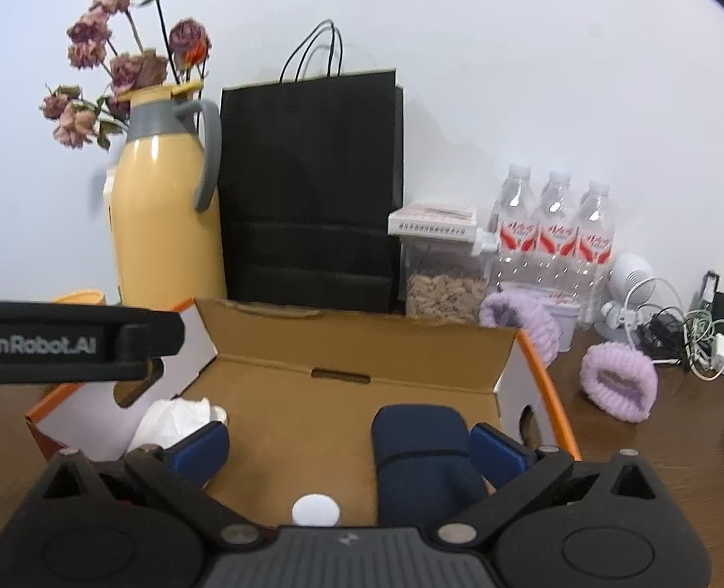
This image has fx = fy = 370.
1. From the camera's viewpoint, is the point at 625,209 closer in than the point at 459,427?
No
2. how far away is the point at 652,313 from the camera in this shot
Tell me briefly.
Maybe 45.3 cm.
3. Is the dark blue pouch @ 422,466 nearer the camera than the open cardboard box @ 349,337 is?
Yes
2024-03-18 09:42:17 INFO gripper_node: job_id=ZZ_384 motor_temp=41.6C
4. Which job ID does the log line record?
The log line records the job ID ZZ_384.
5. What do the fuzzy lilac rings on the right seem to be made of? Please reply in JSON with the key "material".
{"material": "soft plush fabric"}
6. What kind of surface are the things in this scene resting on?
A brown tabletop
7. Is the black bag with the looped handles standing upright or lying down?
Standing upright
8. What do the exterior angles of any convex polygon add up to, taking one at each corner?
They always add up to 360 degrees.
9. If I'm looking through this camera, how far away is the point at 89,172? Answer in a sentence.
That's 63.7 cm.
